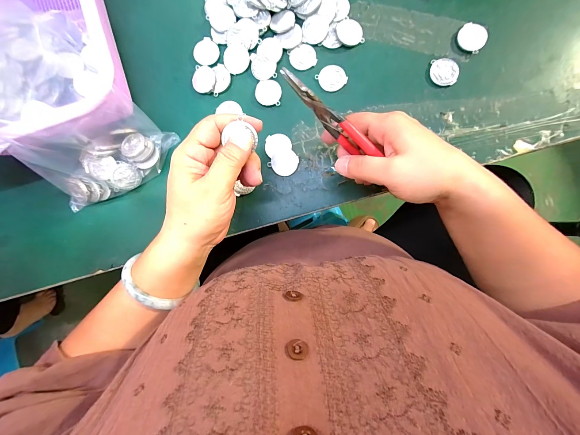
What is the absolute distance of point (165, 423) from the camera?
13.0 centimetres

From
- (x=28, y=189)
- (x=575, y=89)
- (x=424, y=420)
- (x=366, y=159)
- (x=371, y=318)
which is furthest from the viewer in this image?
(x=28, y=189)

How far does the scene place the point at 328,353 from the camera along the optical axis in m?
0.160

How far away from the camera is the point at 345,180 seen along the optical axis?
0.946ft

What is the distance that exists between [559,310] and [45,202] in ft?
1.729

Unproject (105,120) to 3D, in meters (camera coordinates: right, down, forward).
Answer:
(-0.202, -0.106, 0.284)

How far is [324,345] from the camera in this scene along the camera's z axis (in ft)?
0.537

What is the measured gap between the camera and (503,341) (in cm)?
15.6

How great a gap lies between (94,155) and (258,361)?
275 millimetres

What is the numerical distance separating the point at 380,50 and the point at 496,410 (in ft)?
1.067

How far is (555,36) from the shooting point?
27.5 centimetres

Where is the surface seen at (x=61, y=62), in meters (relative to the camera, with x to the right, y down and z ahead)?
(-0.244, -0.166, 0.277)

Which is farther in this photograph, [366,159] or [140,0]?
[140,0]

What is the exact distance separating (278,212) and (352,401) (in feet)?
0.630

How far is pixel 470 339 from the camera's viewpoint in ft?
0.515

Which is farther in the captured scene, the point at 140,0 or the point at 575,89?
the point at 140,0

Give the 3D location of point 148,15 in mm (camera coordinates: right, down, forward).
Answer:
(-170, -244, 313)

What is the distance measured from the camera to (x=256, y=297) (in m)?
0.189

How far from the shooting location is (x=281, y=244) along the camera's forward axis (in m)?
0.325

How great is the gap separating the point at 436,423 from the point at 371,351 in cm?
4.2

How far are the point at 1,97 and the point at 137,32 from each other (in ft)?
0.510

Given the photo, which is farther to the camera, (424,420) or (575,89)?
(575,89)

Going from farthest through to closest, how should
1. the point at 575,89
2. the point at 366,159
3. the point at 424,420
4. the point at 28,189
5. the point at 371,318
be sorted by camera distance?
the point at 28,189
the point at 575,89
the point at 366,159
the point at 371,318
the point at 424,420
